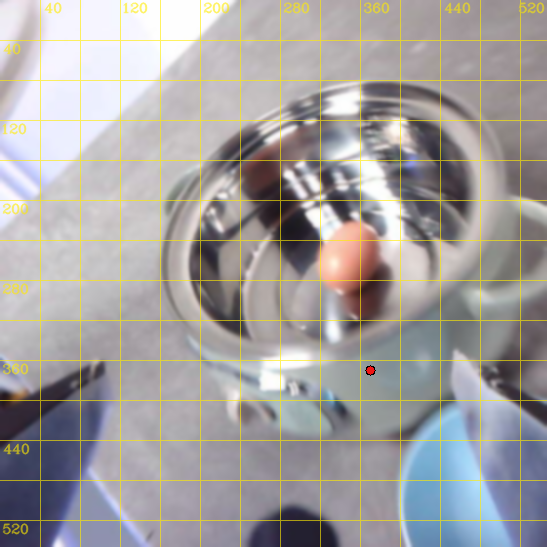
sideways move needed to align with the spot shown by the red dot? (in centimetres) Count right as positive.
+4.7

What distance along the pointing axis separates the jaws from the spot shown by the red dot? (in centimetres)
13.1

